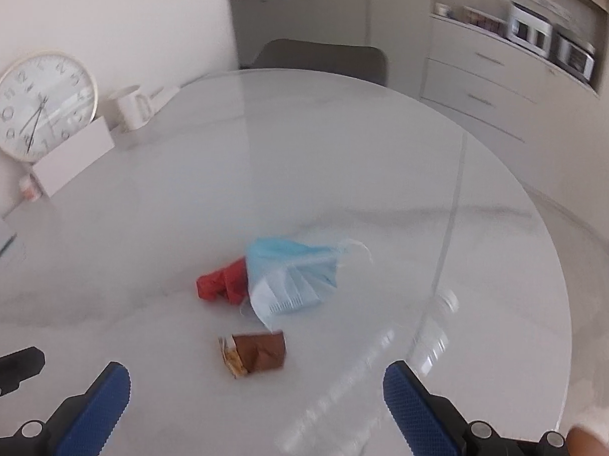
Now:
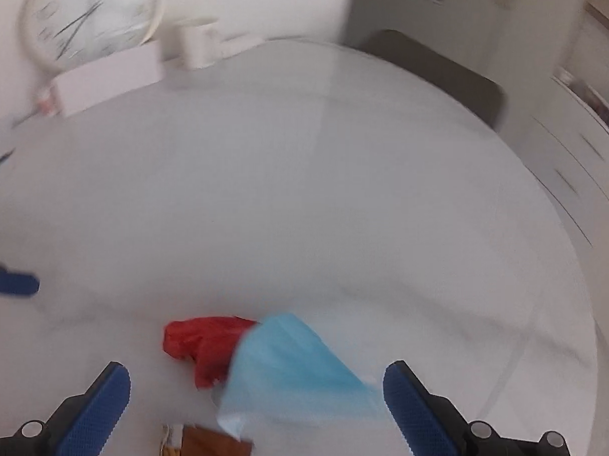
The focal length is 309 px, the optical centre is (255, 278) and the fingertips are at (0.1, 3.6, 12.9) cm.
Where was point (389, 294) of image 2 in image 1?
[334, 218]
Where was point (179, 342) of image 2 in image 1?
[209, 282]
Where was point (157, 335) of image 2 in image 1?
[193, 292]
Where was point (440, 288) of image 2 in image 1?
[369, 203]
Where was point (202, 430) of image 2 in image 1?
[245, 336]
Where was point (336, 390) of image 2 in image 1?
[320, 257]
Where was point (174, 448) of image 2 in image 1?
[231, 349]
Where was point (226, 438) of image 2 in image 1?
[263, 336]
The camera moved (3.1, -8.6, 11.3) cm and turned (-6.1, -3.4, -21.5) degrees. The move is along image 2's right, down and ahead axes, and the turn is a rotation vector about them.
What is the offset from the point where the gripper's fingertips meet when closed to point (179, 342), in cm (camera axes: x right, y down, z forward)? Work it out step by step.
Match in image 1: (209, 282)
Lens distortion: small
Without the rotation = (209, 282) rotated by (6.1, 3.4, 21.5) degrees = (235, 236)
Parallax in y = 236 - 342 = -106 px
Pixels from centre = 236 - 278 = -42 px
Depth = (focal length × move down - pixels from centre × move ahead) / parallax = (309 × (-8.6) - (-42) × 11.3) / (-106) = (-2657.4 - (-474.6)) / (-106) = -2182.8 / (-106) = 20.6 cm
Right of the camera ≈ -5.3 cm
Down from the camera ≈ 4.4 cm
From the fingertips = (right, down, depth) - fingertips = (-5.3, 4.4, 20.6) - (0.1, 3.6, 12.9) = (-5.4, 0.8, 7.7) cm
Between the fingers? no
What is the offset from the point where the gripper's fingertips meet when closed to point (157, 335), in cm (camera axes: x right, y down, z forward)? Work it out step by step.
Match in image 1: (193, 292)
Lens distortion: small
Without the rotation = (193, 292) rotated by (6.1, 3.4, 21.5) degrees = (217, 240)
Parallax in y = 240 - 335 = -95 px
Pixels from centre = 240 - 278 = -38 px
Depth = (focal length × move down - pixels from centre × move ahead) / parallax = (309 × (-8.6) - (-38) × 11.3) / (-95) = (-2657.4 - (-429.4)) / (-95) = -2228 / (-95) = 23.5 cm
Right of the camera ≈ -7.8 cm
Down from the camera ≈ 4.6 cm
From the fingertips = (right, down, depth) - fingertips = (-7.8, 4.6, 23.5) - (0.1, 3.6, 12.9) = (-7.9, 1.0, 10.6) cm
Between the fingers? no
